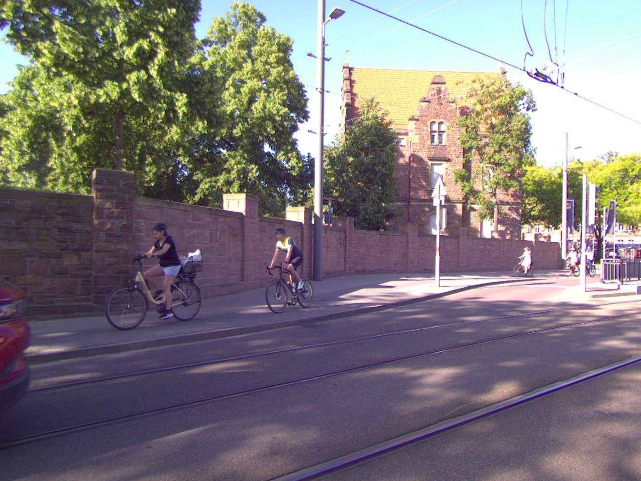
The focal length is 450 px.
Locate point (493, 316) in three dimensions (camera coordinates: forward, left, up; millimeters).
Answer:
(10089, -3913, -1665)

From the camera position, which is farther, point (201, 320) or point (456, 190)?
point (456, 190)

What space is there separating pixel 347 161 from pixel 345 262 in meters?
7.95

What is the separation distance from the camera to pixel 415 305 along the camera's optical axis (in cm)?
1168

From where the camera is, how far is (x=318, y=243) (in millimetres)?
17009

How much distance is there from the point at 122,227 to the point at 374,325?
17.7 ft

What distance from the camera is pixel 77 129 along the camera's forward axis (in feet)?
57.3

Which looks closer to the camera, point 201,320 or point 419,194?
point 201,320

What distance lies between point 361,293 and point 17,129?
11946mm

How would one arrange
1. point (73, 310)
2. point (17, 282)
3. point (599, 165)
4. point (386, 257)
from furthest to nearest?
point (599, 165)
point (386, 257)
point (73, 310)
point (17, 282)

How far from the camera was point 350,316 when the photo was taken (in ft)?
31.6

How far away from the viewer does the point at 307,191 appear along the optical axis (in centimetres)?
2847

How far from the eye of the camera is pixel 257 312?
920cm

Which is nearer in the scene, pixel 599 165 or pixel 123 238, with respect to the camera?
pixel 123 238

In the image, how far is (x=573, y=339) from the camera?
7.48 m

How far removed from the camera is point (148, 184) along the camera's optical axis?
117 feet

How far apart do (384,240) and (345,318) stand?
1413 cm

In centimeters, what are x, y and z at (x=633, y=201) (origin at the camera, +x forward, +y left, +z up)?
(4757, -3332, 398)

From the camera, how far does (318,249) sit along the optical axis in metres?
17.0

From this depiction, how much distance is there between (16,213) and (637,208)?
54.2 meters

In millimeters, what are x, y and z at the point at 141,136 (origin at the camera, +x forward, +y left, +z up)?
(20282, 8079, 4490)

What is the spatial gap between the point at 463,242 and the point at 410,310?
1847cm

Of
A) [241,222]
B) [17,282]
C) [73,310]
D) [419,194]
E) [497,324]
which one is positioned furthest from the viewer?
[419,194]
